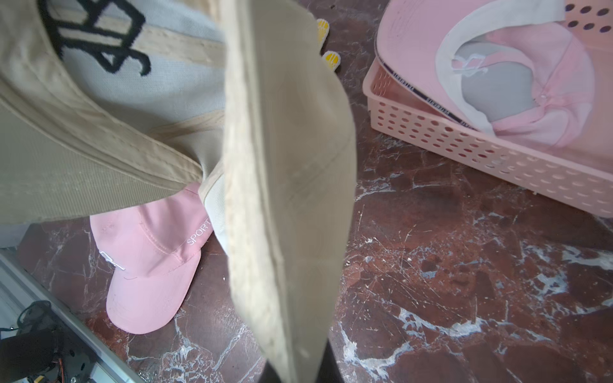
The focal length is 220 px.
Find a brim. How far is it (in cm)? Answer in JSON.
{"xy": [143, 301], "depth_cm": 32.8}
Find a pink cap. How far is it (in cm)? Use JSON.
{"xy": [152, 237], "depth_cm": 27.4}
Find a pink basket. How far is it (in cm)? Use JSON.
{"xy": [422, 126], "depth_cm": 25.1}
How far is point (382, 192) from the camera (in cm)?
29.9
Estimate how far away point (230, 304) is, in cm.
32.2
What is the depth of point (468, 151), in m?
0.248
